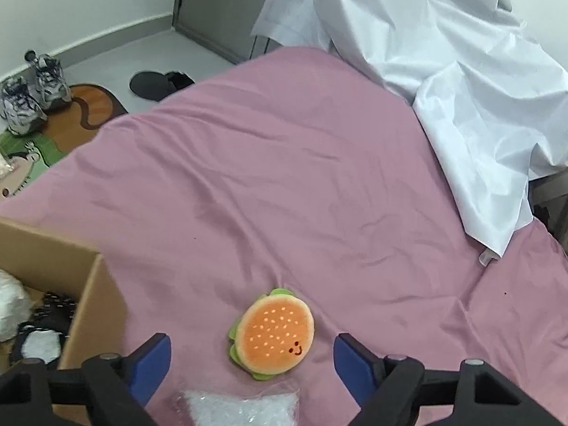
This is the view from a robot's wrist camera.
The distance of the white sheet at [449, 51] from the slipper at [158, 82] is about 847 mm.
The true width of the plush burger toy is 49 mm.
Between the white sheet at [449, 51] and the slipper, the lens is nearest to the white sheet.
Seen from the camera, the cardboard box lies at a depth of 152 mm.
The segment joining the pink bed sheet at [306, 185] and the cardboard box at [87, 299] has a length of 240 mm.
